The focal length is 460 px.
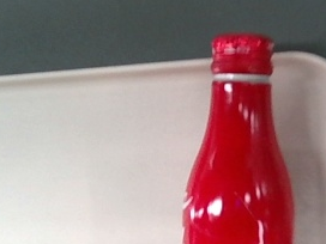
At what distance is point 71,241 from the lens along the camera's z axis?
301 millimetres

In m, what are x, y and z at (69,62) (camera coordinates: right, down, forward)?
(-0.056, -0.037, 0.302)

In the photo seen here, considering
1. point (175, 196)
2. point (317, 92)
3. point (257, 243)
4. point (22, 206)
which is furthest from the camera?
point (22, 206)

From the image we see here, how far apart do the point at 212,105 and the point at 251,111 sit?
1.9cm

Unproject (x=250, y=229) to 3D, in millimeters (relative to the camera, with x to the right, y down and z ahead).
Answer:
(37, 46, 195)

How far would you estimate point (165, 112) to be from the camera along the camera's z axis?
0.27m

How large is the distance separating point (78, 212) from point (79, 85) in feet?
0.26

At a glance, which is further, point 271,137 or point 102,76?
point 102,76

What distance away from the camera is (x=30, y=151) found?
314 millimetres

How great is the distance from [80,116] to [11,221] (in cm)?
8.7

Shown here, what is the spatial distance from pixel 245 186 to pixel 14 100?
7.13 inches

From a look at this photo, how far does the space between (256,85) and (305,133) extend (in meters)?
0.05

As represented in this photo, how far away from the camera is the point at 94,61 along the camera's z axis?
29.5 centimetres

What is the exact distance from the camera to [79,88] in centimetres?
29.8

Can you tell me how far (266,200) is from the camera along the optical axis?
19.8 cm

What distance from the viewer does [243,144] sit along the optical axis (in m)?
0.20

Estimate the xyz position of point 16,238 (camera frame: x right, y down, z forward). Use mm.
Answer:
(-93, 76, 319)

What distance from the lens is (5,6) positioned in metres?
0.32

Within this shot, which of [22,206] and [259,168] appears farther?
[22,206]

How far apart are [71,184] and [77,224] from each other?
0.03m

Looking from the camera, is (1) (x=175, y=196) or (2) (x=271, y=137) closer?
(2) (x=271, y=137)

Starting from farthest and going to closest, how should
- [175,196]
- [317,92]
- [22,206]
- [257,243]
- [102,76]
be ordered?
1. [22,206]
2. [102,76]
3. [175,196]
4. [317,92]
5. [257,243]

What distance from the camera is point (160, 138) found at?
27.5 cm
